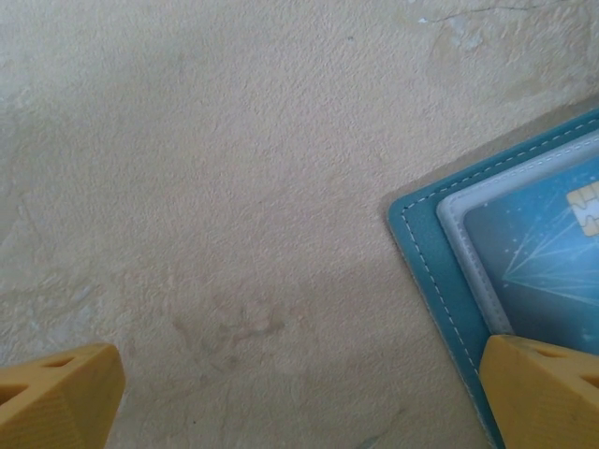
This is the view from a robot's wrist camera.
Query: do i go right to grab the chip card at pixel (547, 253)? Write 1 for yes and 0 for no.
Result: 1
Query: how far forward must the claw go to be level with the chip card at pixel (547, 253)
Result: 0.009 m.
